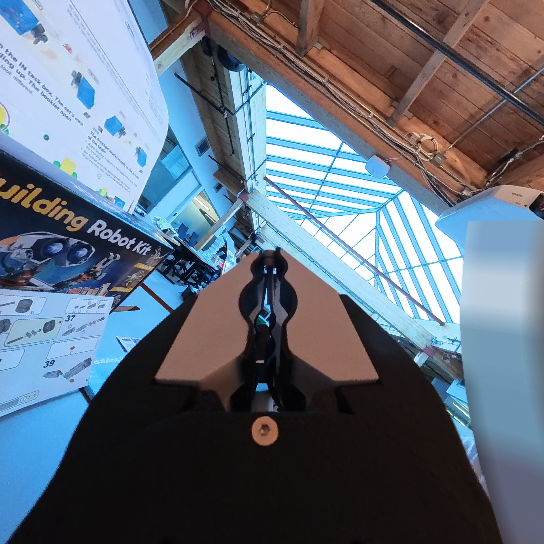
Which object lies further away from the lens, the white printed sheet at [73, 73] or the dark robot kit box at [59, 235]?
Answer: white printed sheet
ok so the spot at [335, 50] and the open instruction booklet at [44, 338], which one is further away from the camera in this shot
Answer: spot at [335, 50]
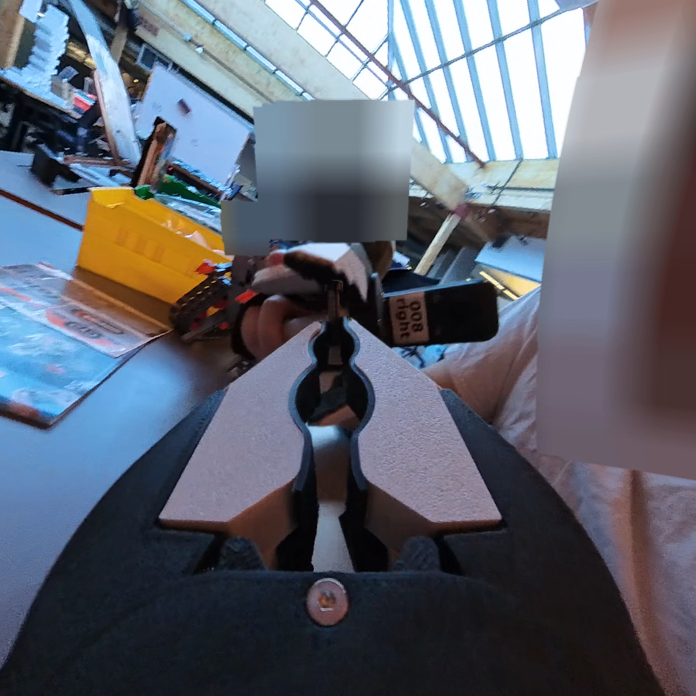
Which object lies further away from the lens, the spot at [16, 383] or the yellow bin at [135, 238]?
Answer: yellow bin at [135, 238]
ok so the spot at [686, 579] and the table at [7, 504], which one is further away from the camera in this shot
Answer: spot at [686, 579]
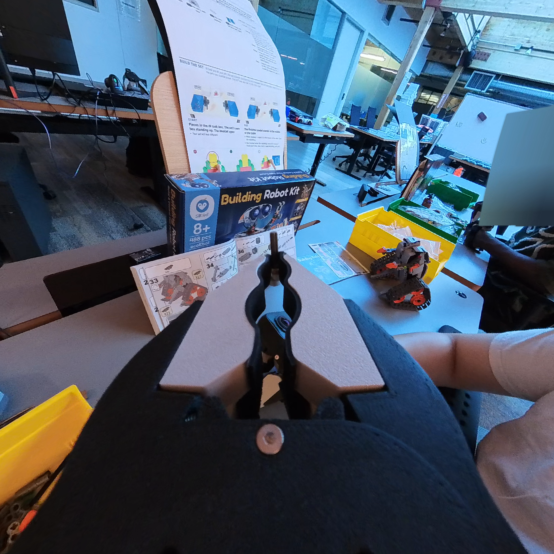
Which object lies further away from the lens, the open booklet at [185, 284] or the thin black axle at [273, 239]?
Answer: open booklet
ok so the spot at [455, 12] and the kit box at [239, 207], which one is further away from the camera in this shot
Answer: spot at [455, 12]
